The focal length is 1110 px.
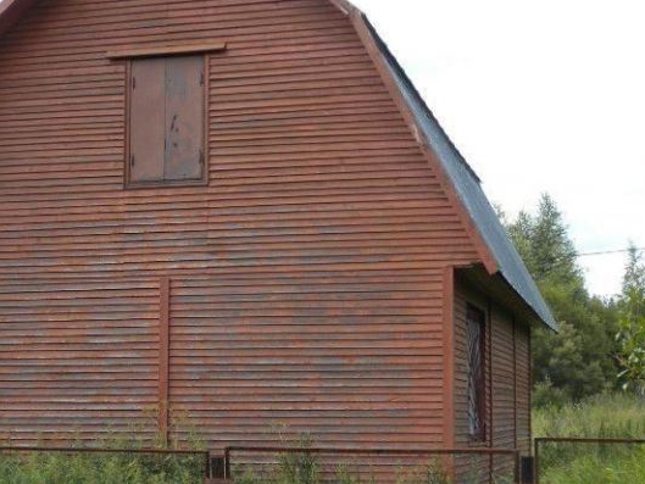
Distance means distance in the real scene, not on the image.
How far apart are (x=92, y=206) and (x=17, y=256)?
103 cm

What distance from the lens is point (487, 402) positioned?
14271 millimetres

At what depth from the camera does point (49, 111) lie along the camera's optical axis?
12.5m

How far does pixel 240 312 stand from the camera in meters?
11.8

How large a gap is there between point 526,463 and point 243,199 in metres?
6.24

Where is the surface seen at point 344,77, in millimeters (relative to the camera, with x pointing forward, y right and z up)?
(11724, 227, 1710)

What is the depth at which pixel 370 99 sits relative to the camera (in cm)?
1162

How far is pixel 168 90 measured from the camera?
1228cm

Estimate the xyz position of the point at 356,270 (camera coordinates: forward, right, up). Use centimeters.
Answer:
(1160, 36, -30)

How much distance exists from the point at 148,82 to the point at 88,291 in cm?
240

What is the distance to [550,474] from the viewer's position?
29.5ft

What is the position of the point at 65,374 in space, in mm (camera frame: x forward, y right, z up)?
(12155, -2843, -1467)

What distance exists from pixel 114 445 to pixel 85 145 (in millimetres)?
3331

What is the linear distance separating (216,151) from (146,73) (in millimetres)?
1224

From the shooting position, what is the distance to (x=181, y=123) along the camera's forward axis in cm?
1225

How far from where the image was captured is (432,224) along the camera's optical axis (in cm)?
1140

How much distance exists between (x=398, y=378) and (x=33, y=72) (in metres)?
5.33

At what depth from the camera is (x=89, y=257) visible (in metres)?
12.2
